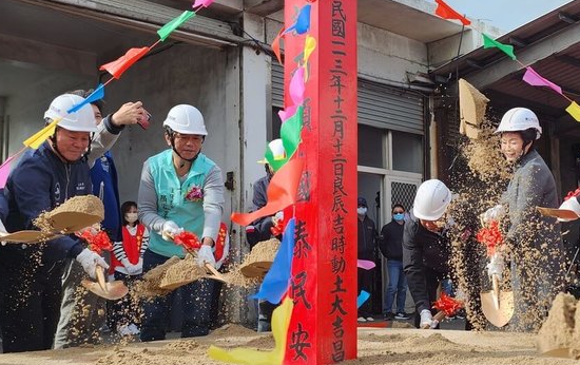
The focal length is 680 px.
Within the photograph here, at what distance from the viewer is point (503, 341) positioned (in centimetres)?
400

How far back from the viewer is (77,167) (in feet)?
13.9

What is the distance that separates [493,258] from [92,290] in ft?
8.40

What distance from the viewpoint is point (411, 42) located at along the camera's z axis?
32.8ft

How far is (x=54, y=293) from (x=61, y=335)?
264 millimetres

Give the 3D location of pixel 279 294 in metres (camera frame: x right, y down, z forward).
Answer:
(-0.05, 0.53, 3.23)

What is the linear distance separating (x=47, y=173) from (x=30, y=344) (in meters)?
1.02

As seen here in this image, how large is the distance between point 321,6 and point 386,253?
6.06 metres

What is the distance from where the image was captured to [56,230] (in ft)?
12.2

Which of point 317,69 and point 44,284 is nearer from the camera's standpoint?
point 317,69

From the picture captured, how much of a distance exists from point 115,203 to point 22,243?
43.1 inches

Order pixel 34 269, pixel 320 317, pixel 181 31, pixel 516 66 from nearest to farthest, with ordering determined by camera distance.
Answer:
pixel 320 317 < pixel 34 269 < pixel 181 31 < pixel 516 66

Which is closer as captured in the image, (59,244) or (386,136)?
(59,244)

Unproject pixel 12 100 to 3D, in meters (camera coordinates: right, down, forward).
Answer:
(-4.59, -1.35, 11.49)

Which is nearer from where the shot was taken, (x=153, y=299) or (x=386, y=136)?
(x=153, y=299)

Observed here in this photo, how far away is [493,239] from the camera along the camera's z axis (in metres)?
4.55

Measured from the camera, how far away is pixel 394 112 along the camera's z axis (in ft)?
32.0

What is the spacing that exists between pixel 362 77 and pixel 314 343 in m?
6.44

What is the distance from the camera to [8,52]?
9.27m

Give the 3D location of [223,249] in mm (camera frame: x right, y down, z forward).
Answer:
(-566, 568, 5798)

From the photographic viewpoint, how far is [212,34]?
301 inches

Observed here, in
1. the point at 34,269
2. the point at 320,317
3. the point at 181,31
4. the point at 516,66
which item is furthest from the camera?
the point at 516,66

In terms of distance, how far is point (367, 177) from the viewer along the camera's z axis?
9.66 m
